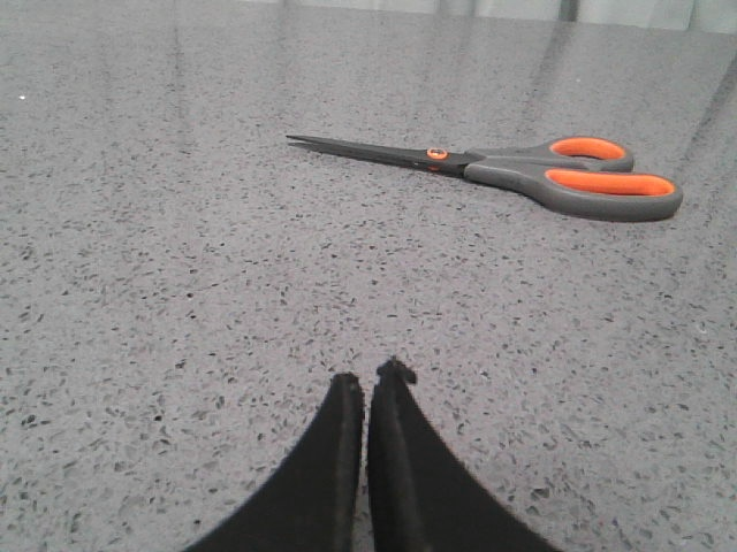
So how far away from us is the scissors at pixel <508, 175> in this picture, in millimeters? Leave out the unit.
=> 284
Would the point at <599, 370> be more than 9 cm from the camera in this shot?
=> yes
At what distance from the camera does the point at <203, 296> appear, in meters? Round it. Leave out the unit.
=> 0.20
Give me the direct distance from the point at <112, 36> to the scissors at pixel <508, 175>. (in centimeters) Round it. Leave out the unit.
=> 33
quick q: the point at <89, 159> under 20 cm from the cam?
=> no
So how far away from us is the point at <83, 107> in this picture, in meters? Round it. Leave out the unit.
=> 0.32
